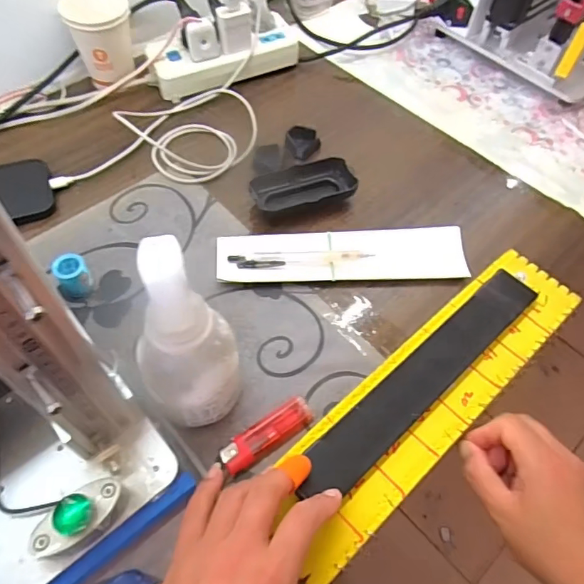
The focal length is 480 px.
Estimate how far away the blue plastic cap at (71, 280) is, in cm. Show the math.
Edge pixels: (63, 254), (83, 300)
Actual size parallel to the image plane ≈ 4.5 cm
Size in pixels = √((83 - 63)² + (300 - 254)²) = 50 px
Depth = focal length × actual size / size in pixels = 480 × 4.5 / 50 = 43.2 cm
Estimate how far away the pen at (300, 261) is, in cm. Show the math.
Edge pixels: (227, 259), (371, 257)
Actual size parallel to the image plane ≈ 14.0 cm
Size in pixels = √((371 - 227)² + (259 - 257)²) = 144 px
Depth = focal length × actual size / size in pixels = 480 × 14.0 / 144 = 46.7 cm
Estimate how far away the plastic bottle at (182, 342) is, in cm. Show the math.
Edge pixels: (172, 234), (189, 427)
Actual size parallel to the image plane ≈ 12.7 cm
Size in pixels = √((189 - 172)² + (427 - 234)²) = 194 px
Depth = focal length × actual size / size in pixels = 480 × 12.7 / 194 = 31.4 cm
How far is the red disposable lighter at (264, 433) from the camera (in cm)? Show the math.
Edge pixels: (222, 466), (308, 406)
Actual size parallel to the image plane ≈ 8.2 cm
Size in pixels = √((308 - 222)² + (466 - 406)²) = 105 px
Depth = focal length × actual size / size in pixels = 480 × 8.2 / 105 = 37.5 cm
